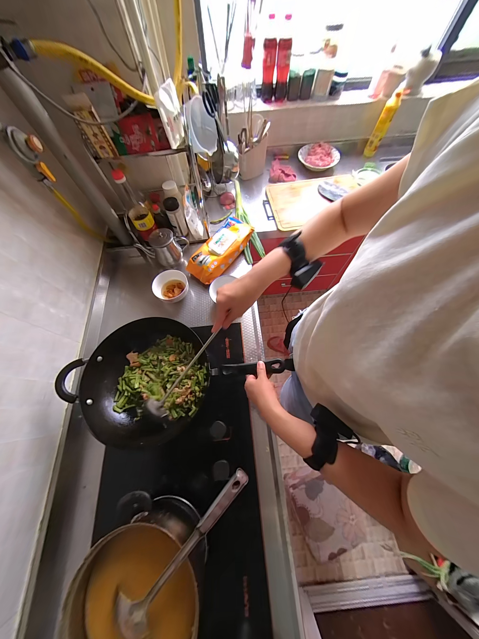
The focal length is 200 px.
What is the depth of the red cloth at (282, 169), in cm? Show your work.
Opposite edges: (269, 175), (296, 175)
Physical size: about 14.0 cm
Size in the image = 296 - 269 = 27 px
Distance from the camera = focal length * physical size / size in the image = 200 * 14.0 / 27 = 103.7 cm
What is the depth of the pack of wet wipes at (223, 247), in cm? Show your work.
Opposite edges: (247, 224), (195, 277)
Physical size: about 29.5 cm
Size in the image = sqrt((247 - 195)^2 + (277 - 224)^2) = 74 px
Distance from the camera = focal length * physical size / size in the image = 200 * 29.5 / 74 = 79.7 cm
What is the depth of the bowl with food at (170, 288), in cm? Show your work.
Opposite edges: (151, 286), (188, 286)
Physical size: about 14.0 cm
Size in the image = 188 - 151 = 37 px
Distance from the camera = focal length * physical size / size in the image = 200 * 14.0 / 37 = 75.7 cm
